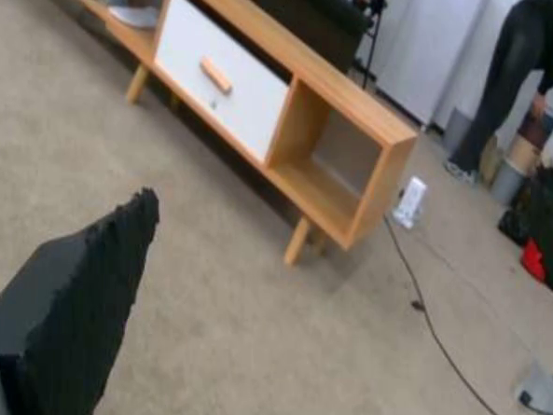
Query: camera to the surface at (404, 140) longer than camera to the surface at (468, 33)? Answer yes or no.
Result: no
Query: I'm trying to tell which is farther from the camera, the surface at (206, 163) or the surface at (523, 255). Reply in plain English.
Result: Of the surface at (206, 163) and the surface at (523, 255), the one sitting further away is the surface at (523, 255).
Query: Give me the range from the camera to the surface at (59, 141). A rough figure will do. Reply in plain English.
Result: The distance from the camera to the surface at (59, 141) comes out to 1.2 metres.
